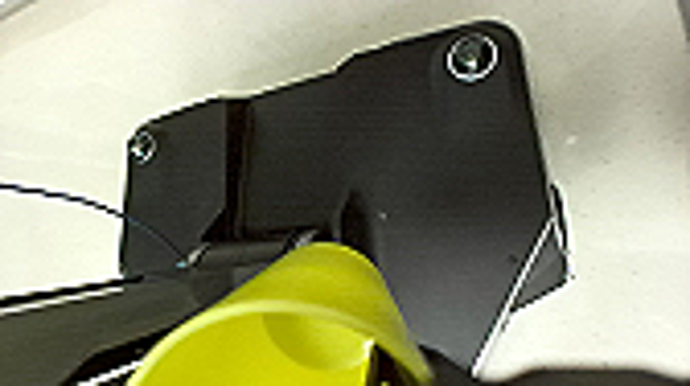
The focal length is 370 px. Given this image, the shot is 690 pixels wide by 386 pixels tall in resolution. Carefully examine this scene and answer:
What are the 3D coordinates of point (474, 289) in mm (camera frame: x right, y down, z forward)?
(136, 101, 387)

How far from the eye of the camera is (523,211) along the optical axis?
15.22 inches

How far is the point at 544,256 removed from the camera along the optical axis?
37.8 centimetres

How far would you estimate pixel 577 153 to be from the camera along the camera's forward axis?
0.463 m

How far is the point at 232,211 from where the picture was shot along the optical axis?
1.835ft

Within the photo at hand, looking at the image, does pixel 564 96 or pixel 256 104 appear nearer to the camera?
pixel 564 96

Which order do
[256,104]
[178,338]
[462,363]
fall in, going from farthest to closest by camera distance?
1. [256,104]
2. [462,363]
3. [178,338]

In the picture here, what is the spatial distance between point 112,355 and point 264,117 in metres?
0.462

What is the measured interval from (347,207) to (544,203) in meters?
0.210

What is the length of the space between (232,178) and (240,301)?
1.622 feet

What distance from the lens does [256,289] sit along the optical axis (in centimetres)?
11.3

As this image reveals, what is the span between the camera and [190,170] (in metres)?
0.597

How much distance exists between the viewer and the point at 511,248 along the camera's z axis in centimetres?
38.3

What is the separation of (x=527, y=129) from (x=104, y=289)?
0.408m

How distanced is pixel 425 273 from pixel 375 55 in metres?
0.282

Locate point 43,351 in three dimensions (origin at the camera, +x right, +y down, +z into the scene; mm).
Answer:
(-139, 74, 171)

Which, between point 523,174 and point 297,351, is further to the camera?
point 523,174

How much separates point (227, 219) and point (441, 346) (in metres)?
0.343

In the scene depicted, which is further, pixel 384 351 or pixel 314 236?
pixel 314 236

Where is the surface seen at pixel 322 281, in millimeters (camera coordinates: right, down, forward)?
(-7, 30, 126)

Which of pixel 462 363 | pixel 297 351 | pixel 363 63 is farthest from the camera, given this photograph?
pixel 363 63

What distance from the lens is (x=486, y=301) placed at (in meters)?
0.380

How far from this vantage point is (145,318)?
0.229 meters
